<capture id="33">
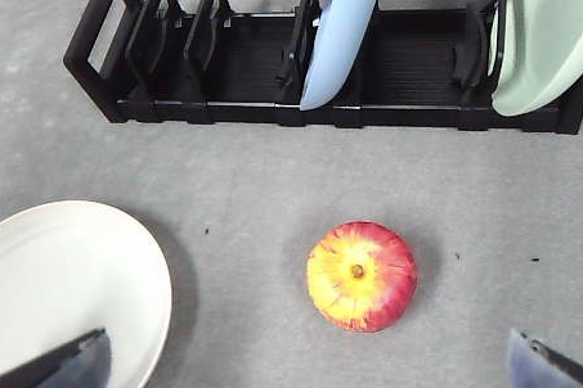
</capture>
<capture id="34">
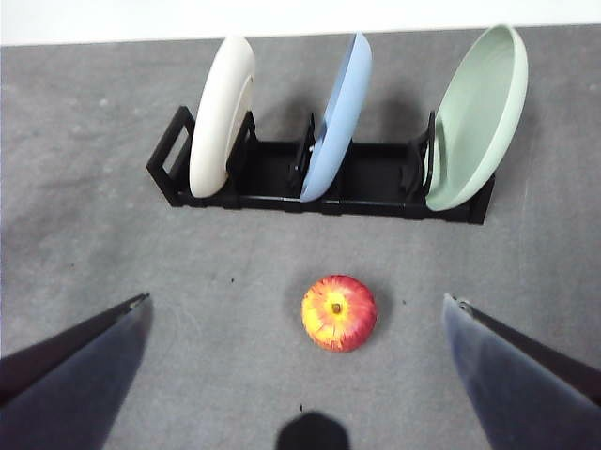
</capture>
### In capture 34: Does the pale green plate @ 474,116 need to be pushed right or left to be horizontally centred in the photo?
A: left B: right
A

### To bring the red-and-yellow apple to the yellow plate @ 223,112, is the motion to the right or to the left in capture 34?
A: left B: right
A

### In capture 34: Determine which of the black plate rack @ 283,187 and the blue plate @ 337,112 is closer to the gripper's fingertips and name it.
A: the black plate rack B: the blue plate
B

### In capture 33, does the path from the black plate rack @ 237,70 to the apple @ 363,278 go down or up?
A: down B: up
A

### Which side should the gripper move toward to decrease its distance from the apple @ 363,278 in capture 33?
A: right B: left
A

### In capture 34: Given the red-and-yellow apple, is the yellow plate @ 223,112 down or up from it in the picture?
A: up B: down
A

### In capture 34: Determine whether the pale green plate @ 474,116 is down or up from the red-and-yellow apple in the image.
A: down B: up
B

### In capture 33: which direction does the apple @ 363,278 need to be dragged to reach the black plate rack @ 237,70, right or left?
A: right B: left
B

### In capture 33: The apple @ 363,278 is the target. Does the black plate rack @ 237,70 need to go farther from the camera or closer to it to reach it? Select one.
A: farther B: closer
B

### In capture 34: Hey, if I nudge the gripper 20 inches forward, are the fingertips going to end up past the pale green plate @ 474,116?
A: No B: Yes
B

